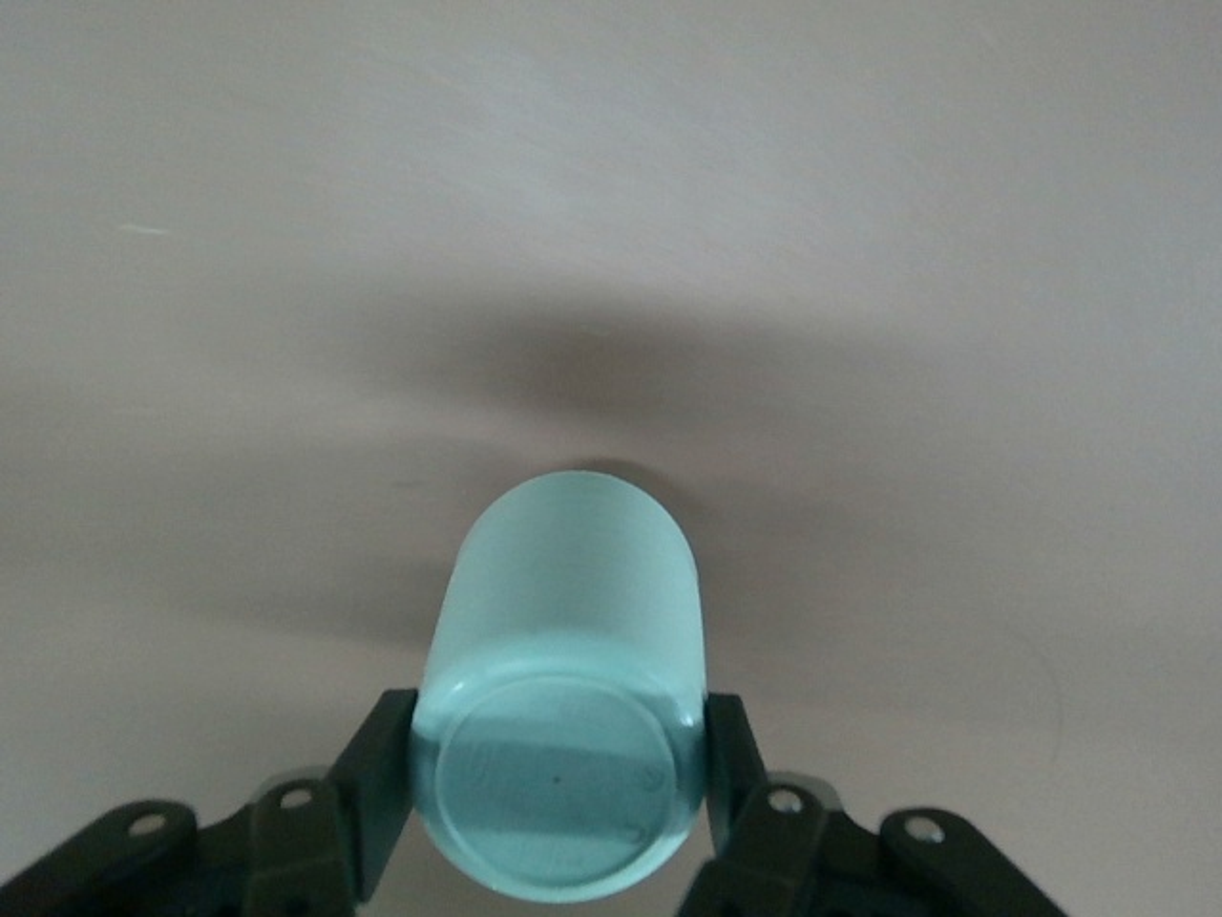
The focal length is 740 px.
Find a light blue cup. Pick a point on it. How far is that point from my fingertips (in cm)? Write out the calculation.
Where the fingertips would meet: pixel (567, 730), depth ≈ 16.4 cm
Light blue cup: pixel (558, 726), depth ≈ 13.0 cm
Forward = object depth − fingertip depth = 13.0 − 16.4 = -3.4 cm
Right of the fingertips ≈ 0.1 cm
Down from the fingertips ≈ -1.3 cm
Straight-line distance = √(forward² + right² + down²) = √((-3.4)² + 0.1² + (-1.3)²) = 3.6 cm
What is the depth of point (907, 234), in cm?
22.9
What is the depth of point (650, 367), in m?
0.24
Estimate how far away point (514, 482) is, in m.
0.25
